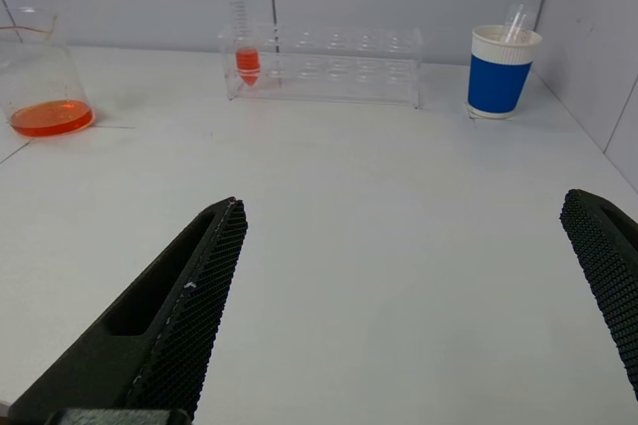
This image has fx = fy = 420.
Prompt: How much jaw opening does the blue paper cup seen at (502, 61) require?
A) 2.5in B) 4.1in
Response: A

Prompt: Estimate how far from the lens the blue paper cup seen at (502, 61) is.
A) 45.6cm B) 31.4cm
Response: A

